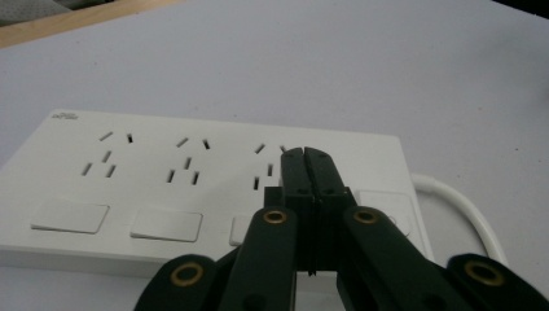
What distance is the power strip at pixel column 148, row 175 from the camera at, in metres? 0.143
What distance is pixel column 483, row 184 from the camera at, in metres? 0.180
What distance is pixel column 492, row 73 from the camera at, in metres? 0.262
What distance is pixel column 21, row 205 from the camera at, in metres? 0.129
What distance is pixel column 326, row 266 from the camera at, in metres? 0.080
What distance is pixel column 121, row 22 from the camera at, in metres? 0.290
